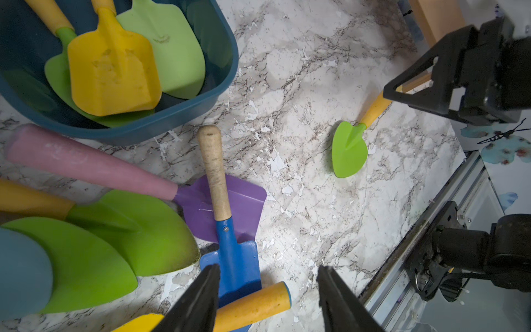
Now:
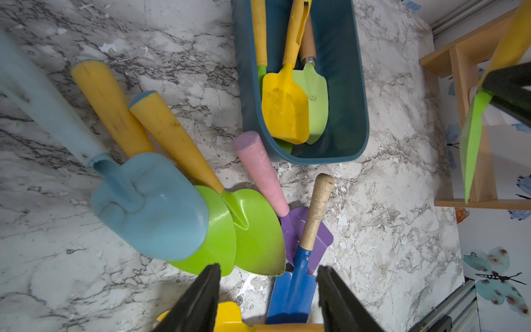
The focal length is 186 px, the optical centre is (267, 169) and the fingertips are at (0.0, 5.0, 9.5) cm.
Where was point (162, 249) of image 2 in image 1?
out of view
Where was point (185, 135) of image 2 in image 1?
out of view
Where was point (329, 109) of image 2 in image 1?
[199, 42]
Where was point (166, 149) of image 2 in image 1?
out of view
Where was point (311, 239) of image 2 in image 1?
[222, 206]
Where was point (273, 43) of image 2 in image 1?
out of view
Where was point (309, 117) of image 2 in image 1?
[160, 66]
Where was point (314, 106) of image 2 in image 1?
[173, 49]
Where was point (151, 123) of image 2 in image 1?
out of view
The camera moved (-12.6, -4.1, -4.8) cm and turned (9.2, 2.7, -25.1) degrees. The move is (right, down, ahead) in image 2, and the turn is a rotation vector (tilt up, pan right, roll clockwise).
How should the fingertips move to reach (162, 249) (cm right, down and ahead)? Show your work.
Match in image 1: out of view, so can't triangulate
Depth by eye: about 15.4 cm
Right of the camera: about -8.7 cm
Down from the camera: about 6.2 cm
From the fingertips = (right, down, depth) - fingertips = (-8.7, 6.2, 15.4) - (0.0, 5.0, 9.5) = (-8.7, 1.2, 5.9) cm
Between the fingers? no
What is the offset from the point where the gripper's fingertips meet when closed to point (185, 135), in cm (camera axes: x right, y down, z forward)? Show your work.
Match in image 1: out of view, so can't triangulate
Depth by eye: about 16.5 cm
Right of the camera: about -7.3 cm
Down from the camera: about -2.8 cm
From the fingertips = (right, down, depth) - fingertips = (-7.3, -2.8, 16.5) - (0.0, 5.0, 9.5) = (-7.3, -7.8, 7.0) cm
Between the fingers? no
